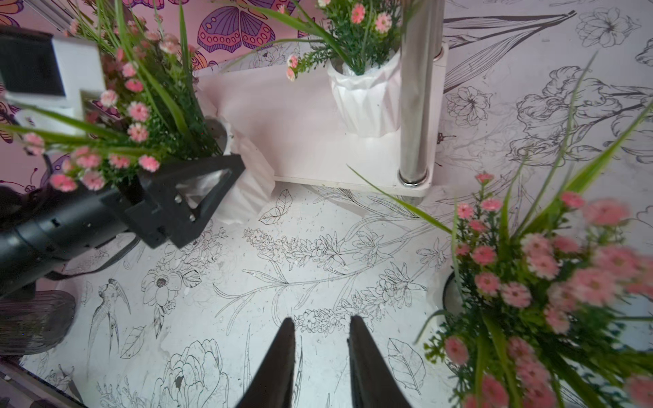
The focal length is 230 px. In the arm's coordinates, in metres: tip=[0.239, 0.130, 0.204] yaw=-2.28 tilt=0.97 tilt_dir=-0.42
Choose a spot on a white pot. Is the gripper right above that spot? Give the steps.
White pot: at (366, 94)
Spot straight below the gripper: (386, 324)
Offset right in the image ≈ 0.019 m (as if seen from straight overhead; perspective puts the point's pixel left of the landing spot)
Offset up in the image ≈ 0.190 m
Image right, in the arm's axes = (cos(yaw), sin(yaw)) = (cos(-2.28), sin(-2.28)) = (-0.651, -0.759)
Image up, in the arm's axes = (-sin(yaw), cos(yaw)) = (0.759, -0.651)
Move = offset right · image right + offset up · image up = 0.019 · (-0.651, -0.759) + 0.190 · (0.759, -0.651) = (0.132, -0.138) m
Goal = tip + move = (0.239, 0.130) + (0.132, -0.138) = (0.371, -0.008) m
Distance to move = √(0.132² + (-0.138)²) = 0.191 m
Lined up (within 0.02 m)? 0.191 ≥ 0.02, so no
